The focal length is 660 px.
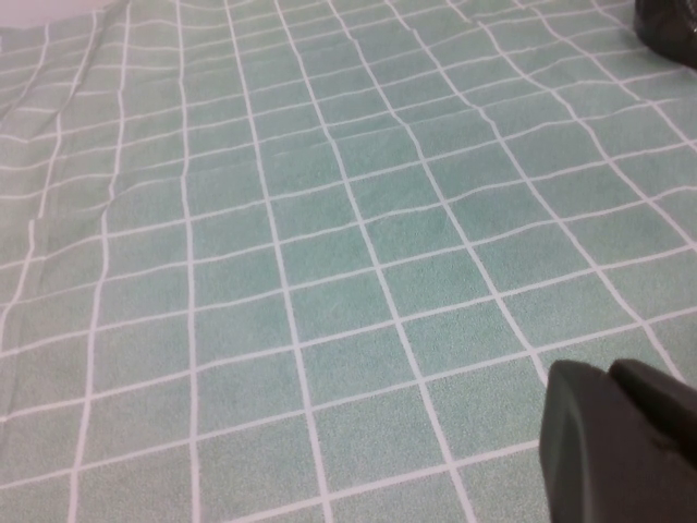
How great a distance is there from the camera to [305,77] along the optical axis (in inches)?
19.52

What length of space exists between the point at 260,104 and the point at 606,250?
0.885 ft

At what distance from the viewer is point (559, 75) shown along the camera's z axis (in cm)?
43.6

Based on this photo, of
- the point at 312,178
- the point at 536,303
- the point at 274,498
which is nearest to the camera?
the point at 274,498

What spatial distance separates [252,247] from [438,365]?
0.129 m

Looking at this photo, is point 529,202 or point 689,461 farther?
point 529,202

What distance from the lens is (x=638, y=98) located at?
0.401 m

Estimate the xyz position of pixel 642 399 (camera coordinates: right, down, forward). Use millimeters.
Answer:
(42, 18, 94)

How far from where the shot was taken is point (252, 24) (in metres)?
0.591

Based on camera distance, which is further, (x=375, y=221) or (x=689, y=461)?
(x=375, y=221)

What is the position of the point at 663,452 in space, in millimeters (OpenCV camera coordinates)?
(38, 22, 80)

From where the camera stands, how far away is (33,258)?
0.376 m

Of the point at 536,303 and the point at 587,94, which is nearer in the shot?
the point at 536,303

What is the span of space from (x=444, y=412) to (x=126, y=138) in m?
0.319

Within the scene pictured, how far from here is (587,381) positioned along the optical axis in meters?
0.100

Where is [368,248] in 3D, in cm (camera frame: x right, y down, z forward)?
(1.2, -1.1, 33.7)

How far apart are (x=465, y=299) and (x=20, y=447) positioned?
20.2 cm

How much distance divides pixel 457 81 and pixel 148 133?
0.717 feet

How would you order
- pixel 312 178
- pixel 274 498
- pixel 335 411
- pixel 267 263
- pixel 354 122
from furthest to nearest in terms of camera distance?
pixel 354 122 > pixel 312 178 > pixel 267 263 > pixel 335 411 > pixel 274 498

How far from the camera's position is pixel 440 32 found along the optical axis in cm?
51.8

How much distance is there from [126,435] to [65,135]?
289 mm

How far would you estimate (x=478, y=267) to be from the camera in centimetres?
31.4

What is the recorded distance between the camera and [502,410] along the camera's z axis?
254 millimetres
